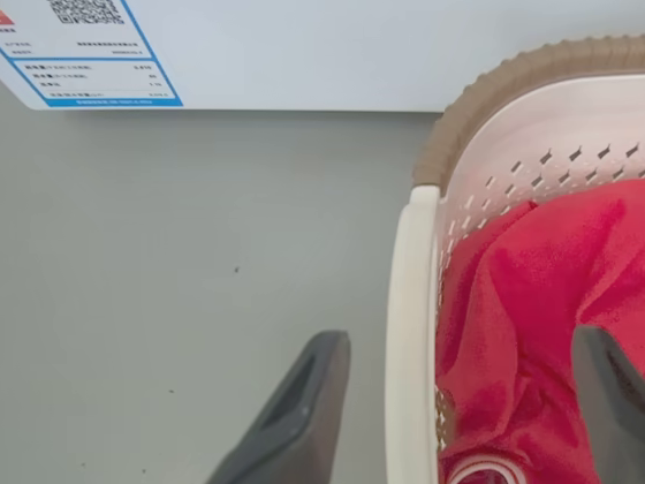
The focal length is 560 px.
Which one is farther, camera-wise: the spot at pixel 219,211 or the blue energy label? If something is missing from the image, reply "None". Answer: spot at pixel 219,211
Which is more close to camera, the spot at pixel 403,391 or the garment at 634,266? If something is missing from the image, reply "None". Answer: spot at pixel 403,391
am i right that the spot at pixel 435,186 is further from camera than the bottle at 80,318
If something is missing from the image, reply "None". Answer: None
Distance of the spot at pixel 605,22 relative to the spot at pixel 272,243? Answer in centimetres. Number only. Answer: 19.9
